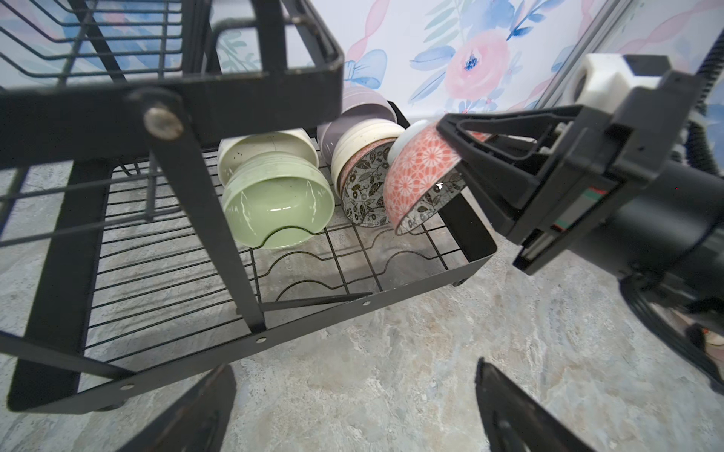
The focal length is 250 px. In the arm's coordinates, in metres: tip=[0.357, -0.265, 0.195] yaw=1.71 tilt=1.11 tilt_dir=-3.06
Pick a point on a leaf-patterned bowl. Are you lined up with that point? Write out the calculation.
Leaf-patterned bowl: at (423, 181)
Where the gripper would land if lowered straight down: (333, 408)
Error right in the image ≈ 0.050 m
Error up in the image ≈ 0.118 m
Image right, in the arm's axes = (cos(yaw), sin(yaw)) = (cos(1.71), sin(1.71)) = (-0.139, 0.990)
Image up, in the arm's axes = (-sin(yaw), cos(yaw)) = (-0.990, -0.139)
Move = error right × image right + error up × image up = 0.050 × (-0.139, 0.990) + 0.118 × (-0.990, -0.139) = (-0.124, 0.033) m
New position = tip + move = (0.357, -0.265) + (-0.124, 0.033) = (0.233, -0.232) m
Distance to move = √((-0.124)² + 0.033²) = 0.128 m
Lined up (within 0.02 m)? 0.128 ≥ 0.02, so no
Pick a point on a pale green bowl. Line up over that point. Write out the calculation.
Pale green bowl: at (300, 206)
Where the gripper would land if lowered straight down: (333, 408)
Error right in the image ≈ -0.053 m
Error up in the image ≈ 0.186 m
Image right, in the arm's axes = (cos(yaw), sin(yaw)) = (cos(1.71), sin(1.71)) = (-0.139, 0.990)
Image up, in the arm's axes = (-sin(yaw), cos(yaw)) = (-0.990, -0.139)
Move = error right × image right + error up × image up = -0.053 × (-0.139, 0.990) + 0.186 × (-0.990, -0.139) = (-0.177, -0.078) m
New position = tip + move = (0.357, -0.265) + (-0.177, -0.078) = (0.180, -0.343) m
Distance to move = √((-0.177)² + (-0.078)²) = 0.193 m
Lined up before moving (within 0.02 m)? 0.193 ≥ 0.02, so no
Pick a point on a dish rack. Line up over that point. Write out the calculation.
Dish rack: at (147, 309)
Where the gripper would land if lowered straight down: (333, 408)
Error right in the image ≈ -0.199 m
Error up in the image ≈ 0.079 m
Image right, in the arm's axes = (cos(yaw), sin(yaw)) = (cos(1.71), sin(1.71)) = (-0.139, 0.990)
Image up, in the arm's axes = (-sin(yaw), cos(yaw)) = (-0.990, -0.139)
Move = error right × image right + error up × image up = -0.199 × (-0.139, 0.990) + 0.079 × (-0.990, -0.139) = (-0.051, -0.208) m
New position = tip + move = (0.357, -0.265) + (-0.051, -0.208) = (0.306, -0.473) m
Distance to move = √((-0.051)² + (-0.208)²) = 0.214 m
Lined up before moving (within 0.02 m)? 0.214 ≥ 0.02, so no
